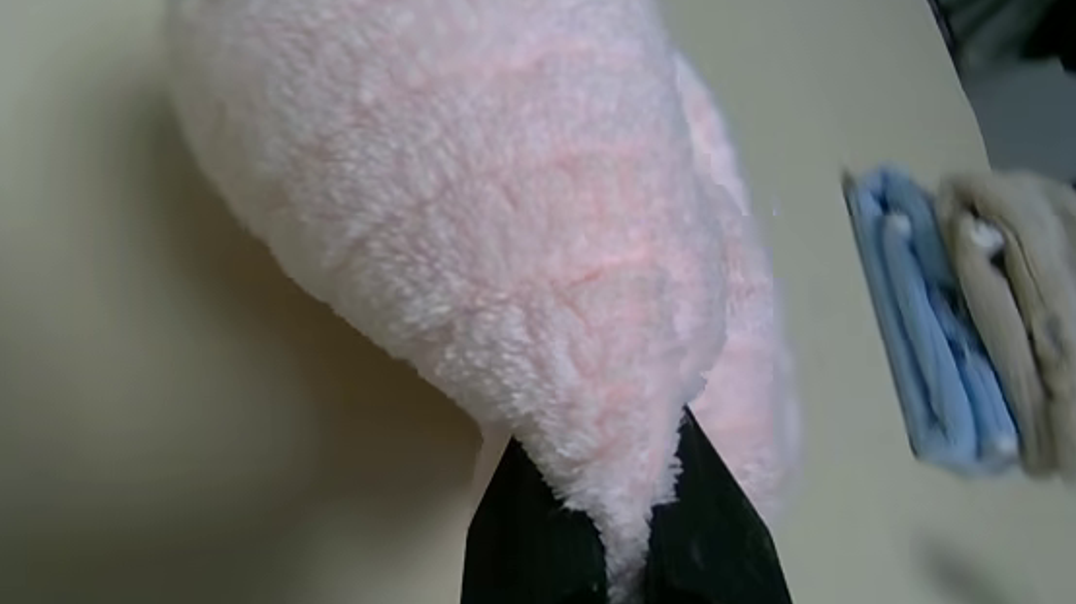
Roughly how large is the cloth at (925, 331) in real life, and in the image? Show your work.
Physical size ~ 17.0 cm
Edges: (867, 175), (977, 472)
Size in pixels = sqrt((977 - 867)**2 + (472 - 175)**2) = 317 px
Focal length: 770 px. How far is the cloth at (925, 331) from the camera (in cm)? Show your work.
Depth = focal length * physical size / size in pixels = 770 * 17.0 / 317 = 41.3 cm
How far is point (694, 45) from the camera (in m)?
0.369
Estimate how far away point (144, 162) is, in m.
0.166
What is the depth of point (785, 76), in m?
0.436
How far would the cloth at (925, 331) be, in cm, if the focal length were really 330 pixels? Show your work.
Depth = focal length * physical size / size in pixels = 330 * 17.0 / 317 = 17.7 cm
